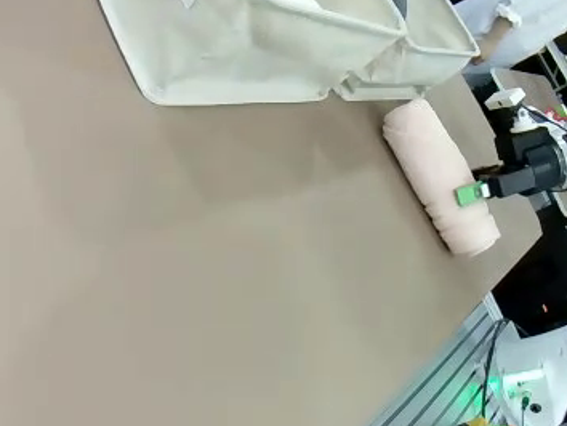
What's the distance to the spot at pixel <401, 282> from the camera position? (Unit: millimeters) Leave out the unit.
630
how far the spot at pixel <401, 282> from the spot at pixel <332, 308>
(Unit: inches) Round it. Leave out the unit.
5
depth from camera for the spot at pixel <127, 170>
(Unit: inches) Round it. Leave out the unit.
17
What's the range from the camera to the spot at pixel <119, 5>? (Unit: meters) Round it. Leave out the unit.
0.48
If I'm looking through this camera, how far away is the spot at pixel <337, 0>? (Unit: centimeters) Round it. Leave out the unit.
66
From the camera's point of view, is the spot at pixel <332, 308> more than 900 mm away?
No.
